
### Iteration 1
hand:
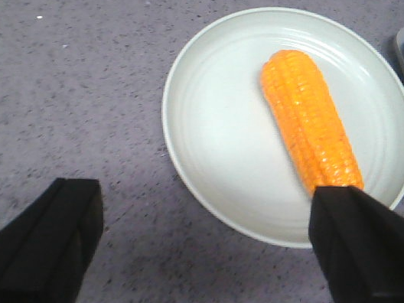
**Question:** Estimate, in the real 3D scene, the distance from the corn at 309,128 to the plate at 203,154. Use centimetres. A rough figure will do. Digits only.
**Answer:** 8

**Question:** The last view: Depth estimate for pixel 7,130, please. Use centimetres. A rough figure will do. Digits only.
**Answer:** 29


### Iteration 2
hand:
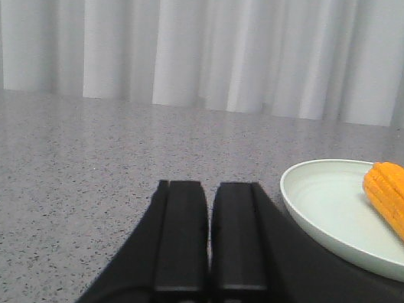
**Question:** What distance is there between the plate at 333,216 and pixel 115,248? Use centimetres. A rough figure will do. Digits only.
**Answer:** 20

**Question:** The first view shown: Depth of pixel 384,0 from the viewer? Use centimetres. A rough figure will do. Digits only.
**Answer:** 37

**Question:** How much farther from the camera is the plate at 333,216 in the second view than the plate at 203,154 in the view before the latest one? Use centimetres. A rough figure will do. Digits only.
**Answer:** 7

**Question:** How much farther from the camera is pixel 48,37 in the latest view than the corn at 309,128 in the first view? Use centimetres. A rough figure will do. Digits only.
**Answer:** 44

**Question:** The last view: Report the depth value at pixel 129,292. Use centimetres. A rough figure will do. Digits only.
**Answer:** 7

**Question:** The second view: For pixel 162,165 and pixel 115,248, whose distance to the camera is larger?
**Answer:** pixel 162,165

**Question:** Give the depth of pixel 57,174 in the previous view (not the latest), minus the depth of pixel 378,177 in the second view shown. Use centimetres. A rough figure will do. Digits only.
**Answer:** -8

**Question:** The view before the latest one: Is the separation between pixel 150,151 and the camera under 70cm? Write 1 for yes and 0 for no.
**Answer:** 1

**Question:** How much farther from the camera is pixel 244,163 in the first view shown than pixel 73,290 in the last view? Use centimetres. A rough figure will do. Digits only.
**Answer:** 4

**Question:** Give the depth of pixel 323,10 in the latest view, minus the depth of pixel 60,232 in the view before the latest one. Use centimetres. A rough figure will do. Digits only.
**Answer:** 56

